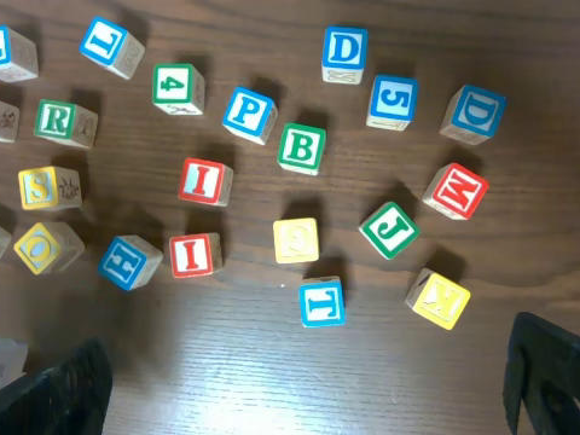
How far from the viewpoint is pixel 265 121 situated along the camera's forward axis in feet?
0.92

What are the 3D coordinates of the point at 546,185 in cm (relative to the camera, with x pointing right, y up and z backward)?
(19.3, 2.4, -28.9)

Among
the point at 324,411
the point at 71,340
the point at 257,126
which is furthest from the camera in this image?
the point at 71,340

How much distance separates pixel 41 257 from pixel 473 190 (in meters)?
0.32

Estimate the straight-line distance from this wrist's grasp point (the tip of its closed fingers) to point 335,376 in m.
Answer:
0.23

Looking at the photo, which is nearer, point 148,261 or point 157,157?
point 148,261

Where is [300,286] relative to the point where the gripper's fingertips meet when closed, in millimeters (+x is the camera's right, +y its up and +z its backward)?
(6, -15, -183)

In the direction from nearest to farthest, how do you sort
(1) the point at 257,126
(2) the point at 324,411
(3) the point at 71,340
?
(1) the point at 257,126
(2) the point at 324,411
(3) the point at 71,340

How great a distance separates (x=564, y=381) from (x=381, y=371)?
0.24 meters

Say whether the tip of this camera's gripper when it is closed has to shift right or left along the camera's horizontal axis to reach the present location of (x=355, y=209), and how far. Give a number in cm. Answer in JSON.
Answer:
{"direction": "right", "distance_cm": 5.0}

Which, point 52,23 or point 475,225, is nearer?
point 475,225

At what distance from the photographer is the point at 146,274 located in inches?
12.08

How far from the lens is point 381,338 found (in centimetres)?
30.0

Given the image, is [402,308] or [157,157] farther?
[157,157]

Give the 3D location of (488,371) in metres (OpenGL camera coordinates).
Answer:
(0.150, -0.116, -0.292)

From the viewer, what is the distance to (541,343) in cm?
8.0

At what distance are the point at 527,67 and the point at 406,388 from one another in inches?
10.31

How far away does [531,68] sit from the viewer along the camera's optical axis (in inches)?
11.47

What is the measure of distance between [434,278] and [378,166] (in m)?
0.09

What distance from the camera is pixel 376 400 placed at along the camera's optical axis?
0.30 m

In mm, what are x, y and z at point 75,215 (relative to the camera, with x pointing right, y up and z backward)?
(-178, 2, -328)

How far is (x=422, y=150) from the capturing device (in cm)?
29.9

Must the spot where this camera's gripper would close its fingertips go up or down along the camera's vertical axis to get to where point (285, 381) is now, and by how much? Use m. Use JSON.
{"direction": "down", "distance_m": 0.094}

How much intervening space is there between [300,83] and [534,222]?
208 millimetres

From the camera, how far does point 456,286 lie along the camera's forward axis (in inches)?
10.49

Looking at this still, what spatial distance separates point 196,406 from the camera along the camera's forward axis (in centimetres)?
31.5
